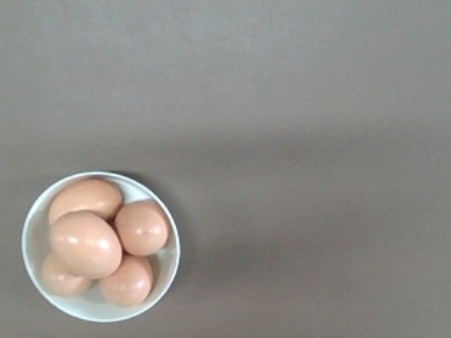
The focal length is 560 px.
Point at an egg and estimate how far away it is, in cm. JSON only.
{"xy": [82, 238], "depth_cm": 39.5}
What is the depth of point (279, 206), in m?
0.454
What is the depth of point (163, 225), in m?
0.415
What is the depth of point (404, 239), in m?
0.461
